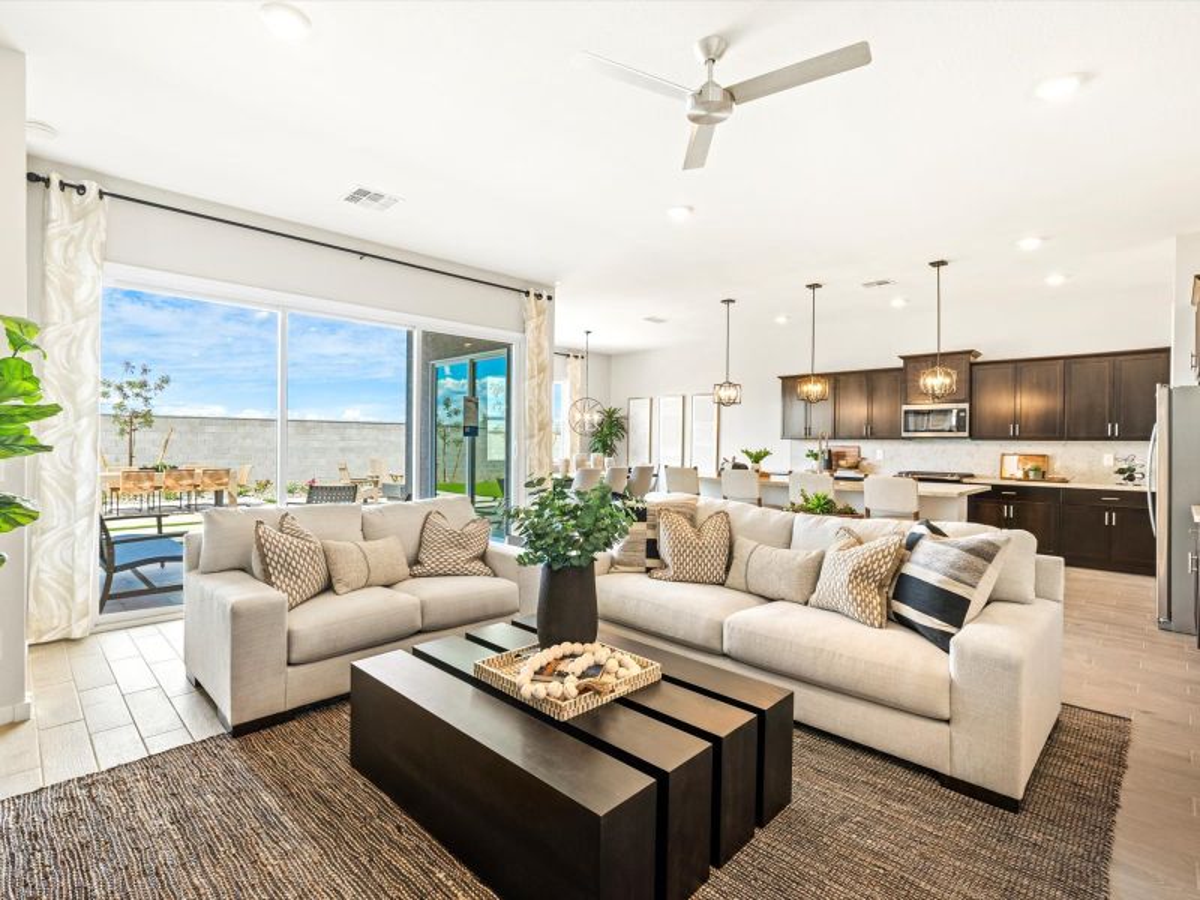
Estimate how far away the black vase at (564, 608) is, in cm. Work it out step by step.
Edge pixels: (570, 565), (570, 642)
True size ~ 28.7 cm
Size in pixels = 642 - 565 = 77 px
Focal length ~ 620 px
Distance from the camera = focal length * true size / size in pixels = 620 * 28.7 / 77 = 231.1 cm
